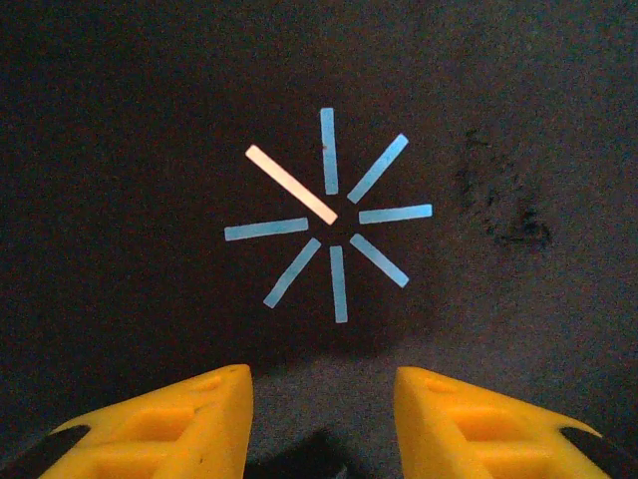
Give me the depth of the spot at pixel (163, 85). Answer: 89 mm.
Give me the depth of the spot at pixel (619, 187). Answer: 117 mm.
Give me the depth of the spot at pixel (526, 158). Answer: 109 mm.
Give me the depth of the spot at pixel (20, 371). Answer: 94 mm.
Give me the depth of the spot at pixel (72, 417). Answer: 98 mm.
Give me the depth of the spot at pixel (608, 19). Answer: 107 mm.
